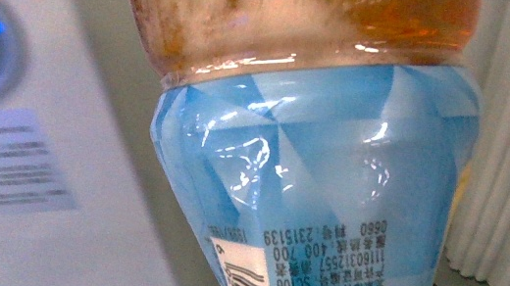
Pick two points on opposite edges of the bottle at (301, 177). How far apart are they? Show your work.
True span: about 5.0 cm
Edge pixels: (168, 177), (457, 177)
Apparent span = 457 - 168 = 289 px
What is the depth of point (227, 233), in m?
0.065
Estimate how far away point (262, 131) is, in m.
0.060
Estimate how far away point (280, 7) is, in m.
0.060
